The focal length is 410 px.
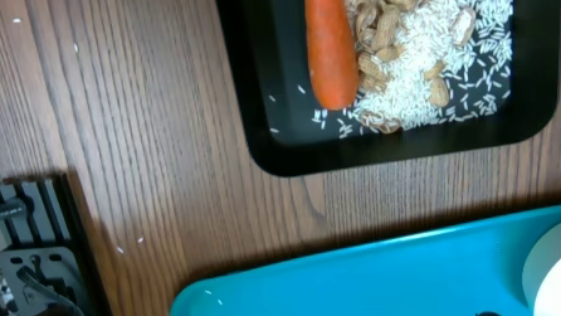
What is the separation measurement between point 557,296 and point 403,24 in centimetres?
24.1

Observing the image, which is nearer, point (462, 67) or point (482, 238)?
point (462, 67)

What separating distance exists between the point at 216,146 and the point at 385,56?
136mm

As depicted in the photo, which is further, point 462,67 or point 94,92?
point 94,92

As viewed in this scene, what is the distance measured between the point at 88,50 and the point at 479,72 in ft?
0.891

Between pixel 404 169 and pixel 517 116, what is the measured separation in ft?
0.262

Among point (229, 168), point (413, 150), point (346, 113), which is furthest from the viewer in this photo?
point (229, 168)

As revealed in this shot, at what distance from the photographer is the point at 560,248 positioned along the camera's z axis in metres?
0.271

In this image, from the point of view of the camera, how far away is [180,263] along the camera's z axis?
1.125 feet

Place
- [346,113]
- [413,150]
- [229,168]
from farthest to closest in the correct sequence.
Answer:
1. [229,168]
2. [346,113]
3. [413,150]

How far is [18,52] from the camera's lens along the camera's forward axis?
0.301 meters

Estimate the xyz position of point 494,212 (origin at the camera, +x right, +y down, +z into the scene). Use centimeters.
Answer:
(16.1, 4.1, 30.5)

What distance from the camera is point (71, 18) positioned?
0.956 ft

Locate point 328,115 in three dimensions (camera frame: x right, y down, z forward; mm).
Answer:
(34, -30, 292)

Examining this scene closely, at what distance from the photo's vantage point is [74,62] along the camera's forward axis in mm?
300

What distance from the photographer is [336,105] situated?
10.56 inches

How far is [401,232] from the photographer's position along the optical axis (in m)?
0.316

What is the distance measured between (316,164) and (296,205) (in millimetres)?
51

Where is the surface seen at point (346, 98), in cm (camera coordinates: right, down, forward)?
(4.2, -3.8, 26.7)

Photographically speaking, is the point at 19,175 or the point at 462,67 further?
the point at 19,175

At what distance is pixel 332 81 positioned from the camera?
10.25 inches

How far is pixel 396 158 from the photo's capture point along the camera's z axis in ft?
0.877

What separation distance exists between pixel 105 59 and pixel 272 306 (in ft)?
0.774
